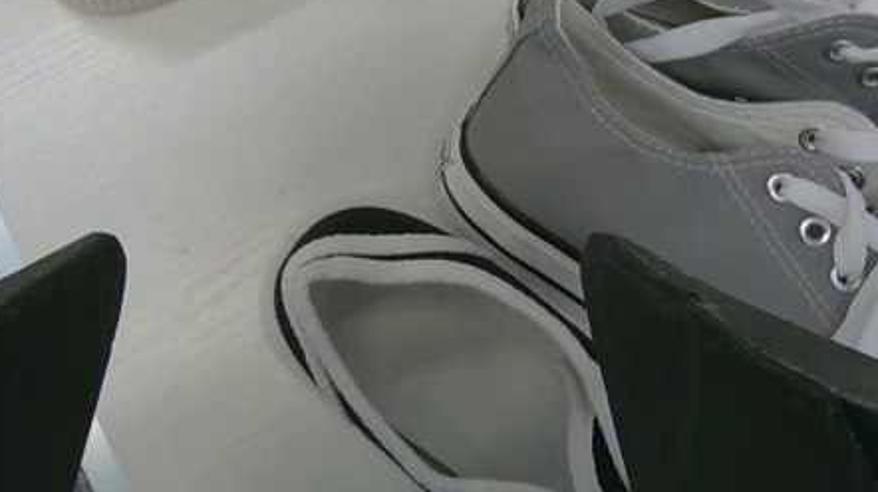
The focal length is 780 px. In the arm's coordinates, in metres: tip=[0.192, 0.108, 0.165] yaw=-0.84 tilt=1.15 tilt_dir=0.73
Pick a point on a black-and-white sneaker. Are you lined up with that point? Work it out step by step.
Black-and-white sneaker: at (441, 356)
Where the gripper would land if lowered straight down: (350, 317)
Gap right in the image ~ 0.034 m
Gap up in the image ~ -0.014 m
Image right, in the arm's axes = (cos(yaw), sin(yaw)) = (cos(-0.84), sin(-0.84)) = (0.667, -0.745)
Image up, in the arm's axes = (-sin(yaw), cos(yaw)) = (0.745, 0.667)
Move = gap right * image right + gap up * image up = 0.034 * (0.667, -0.745) + (-0.014) * (0.745, 0.667) = (0.012, -0.035) m
Goal = tip + move = (0.192, 0.108) + (0.012, -0.035) = (0.204, 0.073) m
Distance to move = sqrt(0.012**2 + (-0.035)**2) = 0.037 m
Lined up (within 0.02 m)? 0.037 >= 0.02, so no
